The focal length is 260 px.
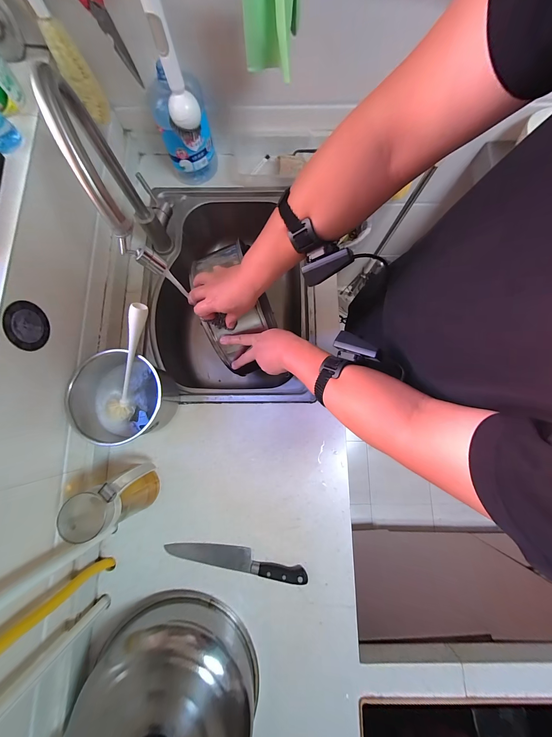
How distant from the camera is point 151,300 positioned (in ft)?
2.080

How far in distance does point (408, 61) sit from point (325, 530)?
0.687 meters

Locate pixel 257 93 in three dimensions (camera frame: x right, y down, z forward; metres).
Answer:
(-0.044, -0.651, 0.607)

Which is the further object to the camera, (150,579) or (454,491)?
(150,579)

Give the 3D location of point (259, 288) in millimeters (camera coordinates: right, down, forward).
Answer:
(-27, -129, 411)

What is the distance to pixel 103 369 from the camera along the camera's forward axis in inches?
21.73

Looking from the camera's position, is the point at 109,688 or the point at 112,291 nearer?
the point at 109,688

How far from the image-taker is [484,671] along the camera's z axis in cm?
49.8

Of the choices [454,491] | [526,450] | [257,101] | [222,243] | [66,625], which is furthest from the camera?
[222,243]

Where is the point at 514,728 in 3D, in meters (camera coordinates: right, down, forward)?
(0.430, 0.648, 0.462)

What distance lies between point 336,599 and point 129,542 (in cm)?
44.0

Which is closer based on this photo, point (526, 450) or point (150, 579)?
point (526, 450)

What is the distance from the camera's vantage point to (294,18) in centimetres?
40.9

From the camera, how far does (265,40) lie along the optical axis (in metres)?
0.417

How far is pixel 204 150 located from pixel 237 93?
0.136m

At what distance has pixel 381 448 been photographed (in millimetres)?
296

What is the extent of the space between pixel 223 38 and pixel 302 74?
0.173 meters

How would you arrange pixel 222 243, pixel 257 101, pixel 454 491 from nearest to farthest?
pixel 454 491 < pixel 257 101 < pixel 222 243

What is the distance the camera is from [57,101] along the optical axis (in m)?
0.288

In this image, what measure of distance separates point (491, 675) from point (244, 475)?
0.606 meters

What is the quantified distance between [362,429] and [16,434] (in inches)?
24.58

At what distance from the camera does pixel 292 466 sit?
57.2 centimetres

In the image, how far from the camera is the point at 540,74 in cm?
16.6
